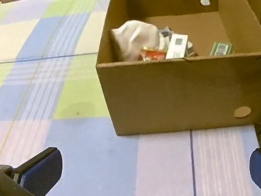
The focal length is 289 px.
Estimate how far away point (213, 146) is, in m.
0.386
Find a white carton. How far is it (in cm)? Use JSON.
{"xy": [178, 46], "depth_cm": 44.4}
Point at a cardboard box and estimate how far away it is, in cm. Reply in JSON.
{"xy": [188, 92], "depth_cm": 35.8}
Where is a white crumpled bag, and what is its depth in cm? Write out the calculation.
Location: (134, 40)
Edge pixels: (119, 47), (157, 28)
Span in pixels = √((157 − 119)² + (47 − 28)²) = 42 px
True span ≈ 6.8 cm
Distance from the camera = focal length × true span / span in pixels = 289 × 6.8 / 42 = 46.8 cm
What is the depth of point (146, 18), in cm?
64.9
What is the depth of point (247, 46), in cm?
44.2
